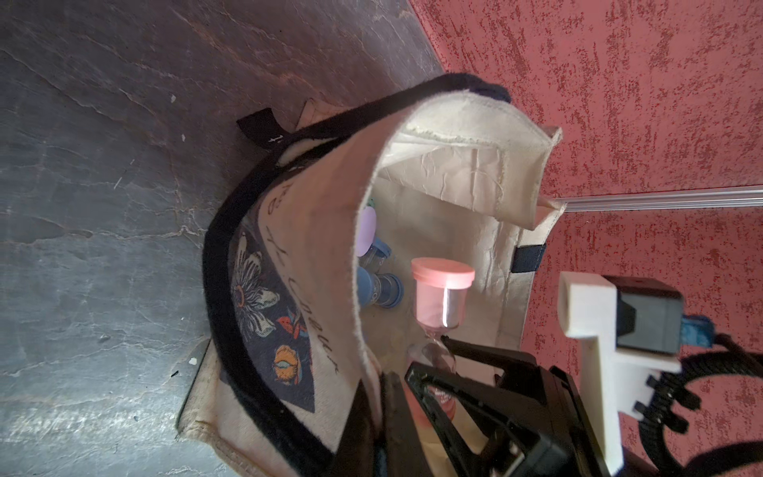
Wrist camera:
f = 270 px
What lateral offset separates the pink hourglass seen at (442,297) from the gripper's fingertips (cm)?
That's 4.6 centimetres right.
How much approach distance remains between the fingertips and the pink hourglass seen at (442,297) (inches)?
3.6 inches more.
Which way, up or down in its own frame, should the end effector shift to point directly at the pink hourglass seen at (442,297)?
Go down.
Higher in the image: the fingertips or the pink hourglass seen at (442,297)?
In the image, the pink hourglass seen at (442,297) appears higher than the fingertips.
